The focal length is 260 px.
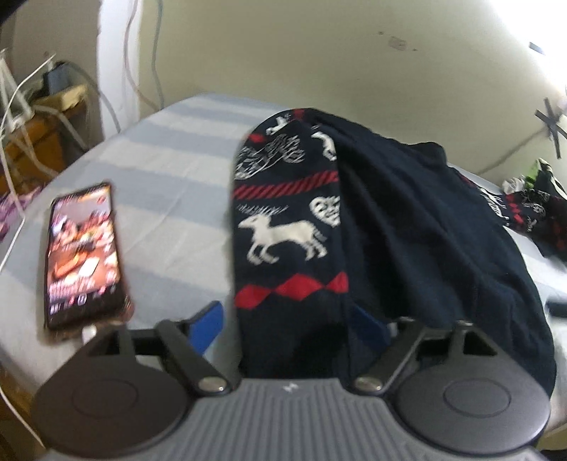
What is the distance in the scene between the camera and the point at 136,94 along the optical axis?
17.91 inches

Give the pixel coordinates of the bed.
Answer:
(170, 170)

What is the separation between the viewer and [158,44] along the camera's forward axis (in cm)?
37.4

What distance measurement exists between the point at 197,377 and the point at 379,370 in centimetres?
5.0

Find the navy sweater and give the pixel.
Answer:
(407, 220)

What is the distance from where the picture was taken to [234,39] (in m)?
0.382

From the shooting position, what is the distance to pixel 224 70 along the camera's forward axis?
0.429 metres

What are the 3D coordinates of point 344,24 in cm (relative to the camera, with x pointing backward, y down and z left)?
(-35.7, -39.6, -10.2)

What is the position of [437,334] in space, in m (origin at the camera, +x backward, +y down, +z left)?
(-0.082, 0.034, -0.055)

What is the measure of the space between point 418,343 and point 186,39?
0.572 m

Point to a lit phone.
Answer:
(84, 255)

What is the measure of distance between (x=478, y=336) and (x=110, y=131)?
0.653 meters

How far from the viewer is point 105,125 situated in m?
0.423

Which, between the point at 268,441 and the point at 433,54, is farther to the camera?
the point at 433,54

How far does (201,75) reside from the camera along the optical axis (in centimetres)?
43.6

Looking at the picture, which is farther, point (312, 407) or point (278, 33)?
point (278, 33)

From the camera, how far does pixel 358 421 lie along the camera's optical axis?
4.7 cm

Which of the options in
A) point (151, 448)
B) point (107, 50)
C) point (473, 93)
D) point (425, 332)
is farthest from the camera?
point (473, 93)

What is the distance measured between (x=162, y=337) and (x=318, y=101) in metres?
0.516

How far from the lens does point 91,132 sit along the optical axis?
0.428m
